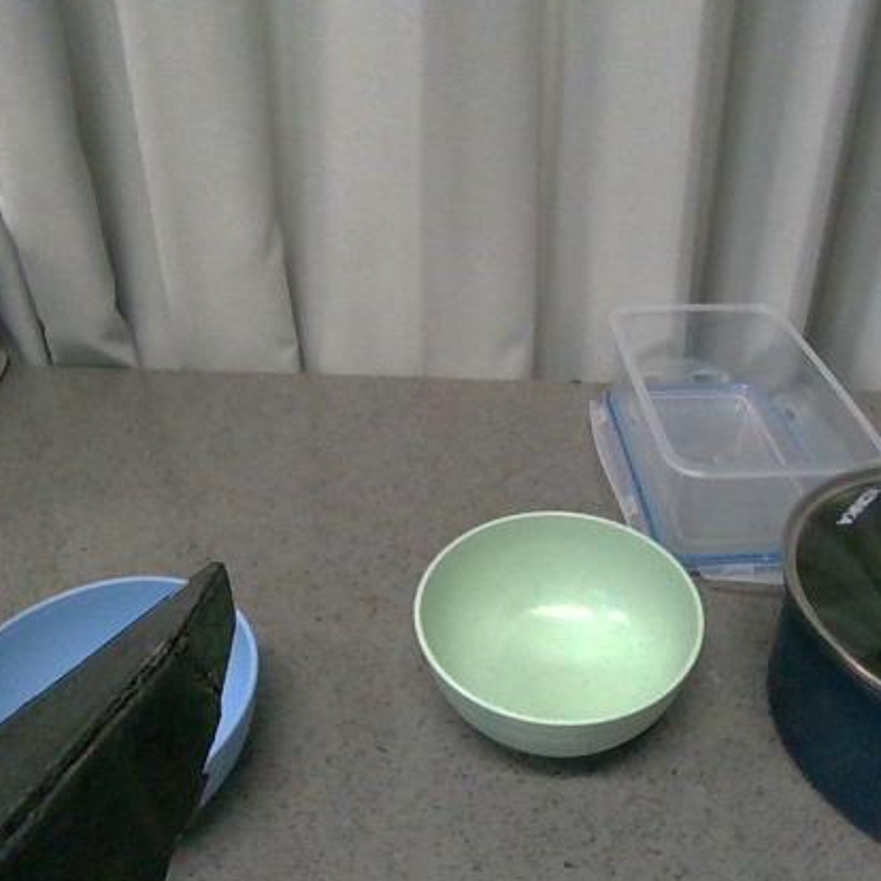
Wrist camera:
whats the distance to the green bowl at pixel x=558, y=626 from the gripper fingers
Around 36.6 centimetres, I'd say.
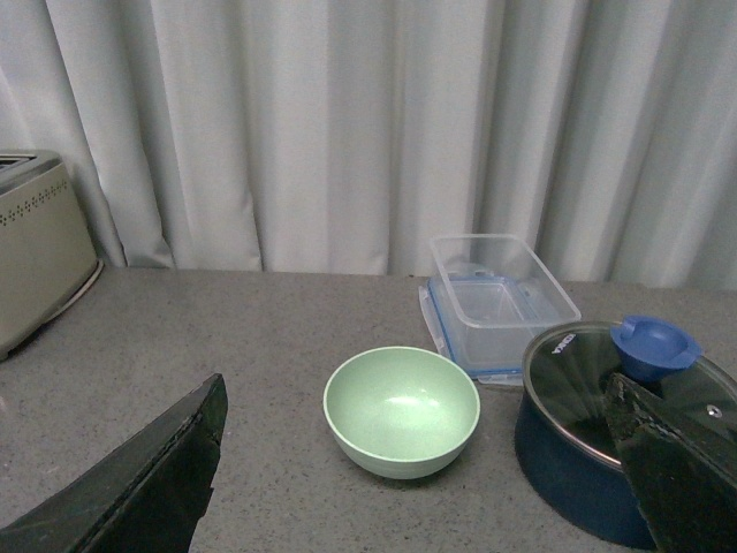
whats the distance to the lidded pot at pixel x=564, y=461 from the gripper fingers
Around 29.7 centimetres, I'd say.
